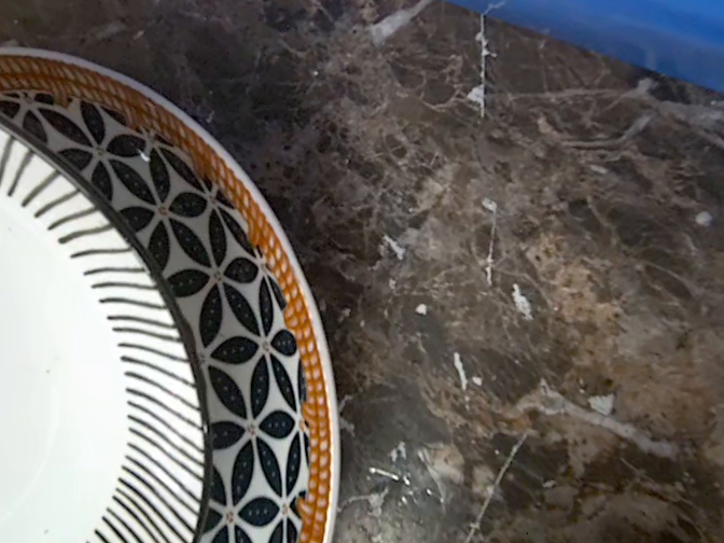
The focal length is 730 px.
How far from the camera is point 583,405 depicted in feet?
0.719

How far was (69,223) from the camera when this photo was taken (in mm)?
168

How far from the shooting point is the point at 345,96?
225 millimetres

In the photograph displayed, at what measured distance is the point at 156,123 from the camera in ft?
0.661

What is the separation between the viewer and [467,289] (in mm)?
223

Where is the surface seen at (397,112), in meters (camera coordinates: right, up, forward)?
(0.011, 0.047, 0.223)

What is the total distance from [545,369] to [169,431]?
10.9cm

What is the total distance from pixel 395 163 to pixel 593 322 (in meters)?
0.074

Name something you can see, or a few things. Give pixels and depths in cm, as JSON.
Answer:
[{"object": "geometric plate", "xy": [239, 412], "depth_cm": 22.1}]

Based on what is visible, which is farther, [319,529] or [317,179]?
[317,179]

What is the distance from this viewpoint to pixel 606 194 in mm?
214

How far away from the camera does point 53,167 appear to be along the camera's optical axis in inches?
6.19

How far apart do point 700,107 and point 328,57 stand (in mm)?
112

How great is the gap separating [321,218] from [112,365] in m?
0.076

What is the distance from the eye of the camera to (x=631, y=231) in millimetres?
213

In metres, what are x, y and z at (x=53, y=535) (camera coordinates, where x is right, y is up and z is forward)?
(-0.084, -0.066, 0.204)

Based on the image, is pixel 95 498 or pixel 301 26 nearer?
pixel 95 498
